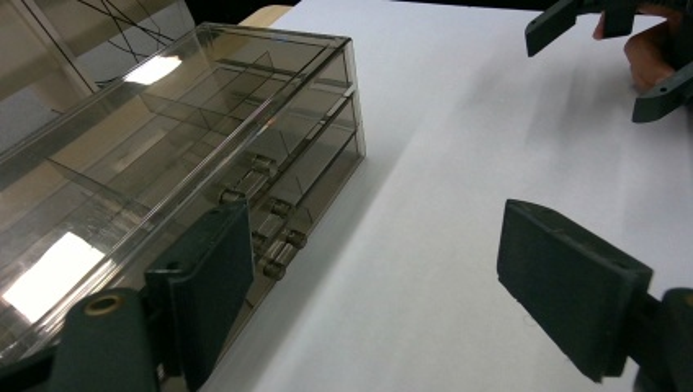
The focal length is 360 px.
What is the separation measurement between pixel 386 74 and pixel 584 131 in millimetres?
195

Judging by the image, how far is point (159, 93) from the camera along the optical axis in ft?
0.84

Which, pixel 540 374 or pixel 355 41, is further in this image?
pixel 355 41

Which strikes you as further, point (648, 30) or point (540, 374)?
point (648, 30)

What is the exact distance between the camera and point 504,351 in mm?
192

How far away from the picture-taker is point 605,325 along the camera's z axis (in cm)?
6.5

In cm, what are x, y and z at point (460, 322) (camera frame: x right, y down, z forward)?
(6.6, 7.3, 20.6)

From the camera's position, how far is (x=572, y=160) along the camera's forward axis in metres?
0.27

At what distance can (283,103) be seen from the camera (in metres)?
0.19

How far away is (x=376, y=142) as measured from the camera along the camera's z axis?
314 mm

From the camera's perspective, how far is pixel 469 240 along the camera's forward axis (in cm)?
23.9

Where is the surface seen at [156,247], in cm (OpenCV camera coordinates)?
(-8.0, 2.2, 14.9)

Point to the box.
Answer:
[164,164]

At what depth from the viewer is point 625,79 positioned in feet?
1.07

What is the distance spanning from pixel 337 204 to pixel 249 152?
10.8 cm

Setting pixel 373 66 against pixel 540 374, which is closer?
pixel 540 374

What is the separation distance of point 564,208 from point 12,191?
34.5 centimetres

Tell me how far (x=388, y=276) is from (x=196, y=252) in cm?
17.3
